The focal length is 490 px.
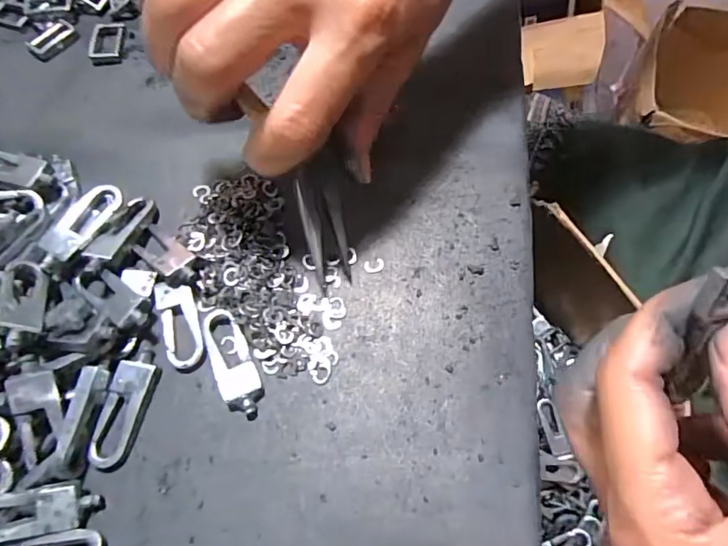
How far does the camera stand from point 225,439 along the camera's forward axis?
0.600 feet

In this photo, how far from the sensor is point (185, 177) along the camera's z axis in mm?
231

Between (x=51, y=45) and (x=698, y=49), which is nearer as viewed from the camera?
(x=51, y=45)

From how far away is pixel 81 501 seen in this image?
17.0 cm

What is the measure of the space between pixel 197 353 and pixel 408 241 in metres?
0.098

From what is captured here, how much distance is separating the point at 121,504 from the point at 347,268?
0.121 m

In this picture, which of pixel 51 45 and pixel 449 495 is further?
pixel 51 45

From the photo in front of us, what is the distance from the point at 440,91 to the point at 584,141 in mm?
196

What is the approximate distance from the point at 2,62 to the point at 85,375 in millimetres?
205

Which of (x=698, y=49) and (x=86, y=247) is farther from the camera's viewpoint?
(x=698, y=49)

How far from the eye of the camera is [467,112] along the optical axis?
0.797 ft

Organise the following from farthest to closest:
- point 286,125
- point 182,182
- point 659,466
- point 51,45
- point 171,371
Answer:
1. point 51,45
2. point 182,182
3. point 171,371
4. point 286,125
5. point 659,466

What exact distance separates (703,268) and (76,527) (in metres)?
0.367

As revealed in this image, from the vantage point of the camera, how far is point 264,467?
17.8 cm

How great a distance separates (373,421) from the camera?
0.183 meters

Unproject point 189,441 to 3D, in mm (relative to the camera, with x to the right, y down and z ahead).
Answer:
(-65, 62, 183)

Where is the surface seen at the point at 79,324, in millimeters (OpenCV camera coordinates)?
(-104, 19, 181)

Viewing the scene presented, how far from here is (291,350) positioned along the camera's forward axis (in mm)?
193

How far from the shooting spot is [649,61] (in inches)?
32.17

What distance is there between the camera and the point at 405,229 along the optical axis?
0.713ft

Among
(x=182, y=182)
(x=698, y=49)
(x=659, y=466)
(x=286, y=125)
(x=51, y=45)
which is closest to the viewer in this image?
(x=659, y=466)

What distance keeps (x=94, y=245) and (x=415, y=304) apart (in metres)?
0.135

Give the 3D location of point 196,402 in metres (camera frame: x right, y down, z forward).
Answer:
(-0.064, 0.050, 0.189)
